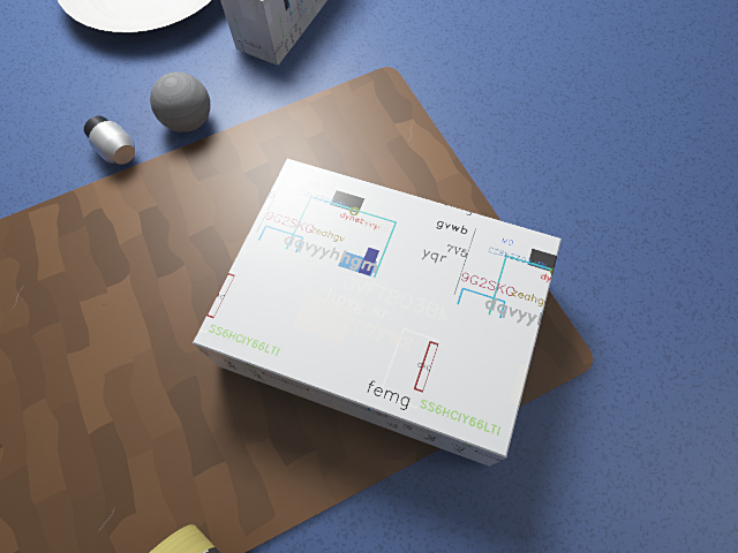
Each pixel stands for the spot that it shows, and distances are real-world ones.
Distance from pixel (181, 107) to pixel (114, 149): 5.2 centimeters
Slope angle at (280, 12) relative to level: 90°
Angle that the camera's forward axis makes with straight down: 24°
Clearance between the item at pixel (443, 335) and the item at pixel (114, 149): 11.8 centimeters
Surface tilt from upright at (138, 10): 90°
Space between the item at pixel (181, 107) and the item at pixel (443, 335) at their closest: 8.8 centimeters
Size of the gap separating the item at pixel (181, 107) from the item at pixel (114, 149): 2.1 centimeters
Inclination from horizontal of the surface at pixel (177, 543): 53°
